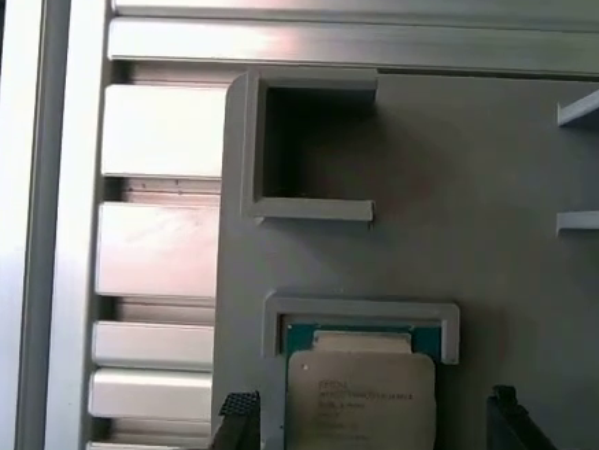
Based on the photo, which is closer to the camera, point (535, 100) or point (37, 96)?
point (535, 100)

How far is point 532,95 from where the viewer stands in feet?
0.55

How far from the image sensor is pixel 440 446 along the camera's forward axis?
0.556 ft

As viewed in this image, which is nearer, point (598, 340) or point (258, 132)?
point (258, 132)

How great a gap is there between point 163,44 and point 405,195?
9.5 cm

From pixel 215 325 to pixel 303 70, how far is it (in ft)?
0.28

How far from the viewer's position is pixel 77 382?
0.616 ft

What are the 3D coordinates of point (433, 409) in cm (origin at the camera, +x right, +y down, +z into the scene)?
(3.9, 5.3, 15.6)

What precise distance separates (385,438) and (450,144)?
0.09m

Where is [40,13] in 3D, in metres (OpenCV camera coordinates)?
(-0.088, -0.072, 0.186)

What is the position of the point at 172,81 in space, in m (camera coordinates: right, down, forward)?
(-0.043, -0.049, 0.187)

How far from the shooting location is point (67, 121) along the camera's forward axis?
187 mm

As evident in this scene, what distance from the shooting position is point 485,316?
16.8 centimetres

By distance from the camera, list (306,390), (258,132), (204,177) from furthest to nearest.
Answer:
(204,177)
(306,390)
(258,132)

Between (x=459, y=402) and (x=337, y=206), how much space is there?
80 millimetres

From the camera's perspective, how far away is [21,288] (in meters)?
0.19

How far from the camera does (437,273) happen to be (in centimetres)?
16.9

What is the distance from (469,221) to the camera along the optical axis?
0.553 ft

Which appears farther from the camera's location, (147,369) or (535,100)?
(147,369)

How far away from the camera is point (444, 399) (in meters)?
0.17

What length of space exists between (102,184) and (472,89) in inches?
4.97

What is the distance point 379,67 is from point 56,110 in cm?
11.0

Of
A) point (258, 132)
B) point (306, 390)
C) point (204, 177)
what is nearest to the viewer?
point (258, 132)
